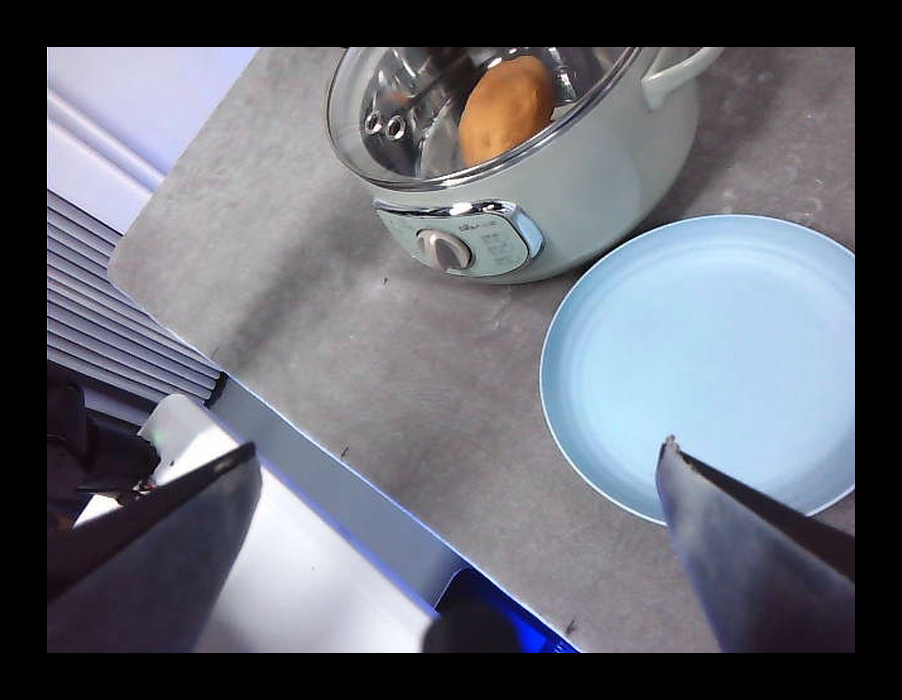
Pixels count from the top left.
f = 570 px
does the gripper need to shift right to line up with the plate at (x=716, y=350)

Yes

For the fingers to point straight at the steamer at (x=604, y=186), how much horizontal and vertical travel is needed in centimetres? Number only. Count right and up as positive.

(+8.9, +3.8)

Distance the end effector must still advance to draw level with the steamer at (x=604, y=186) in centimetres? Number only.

24.9

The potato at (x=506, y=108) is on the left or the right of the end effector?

right

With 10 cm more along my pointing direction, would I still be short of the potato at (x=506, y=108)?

Yes

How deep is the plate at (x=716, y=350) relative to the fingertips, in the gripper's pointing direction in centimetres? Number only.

21.6

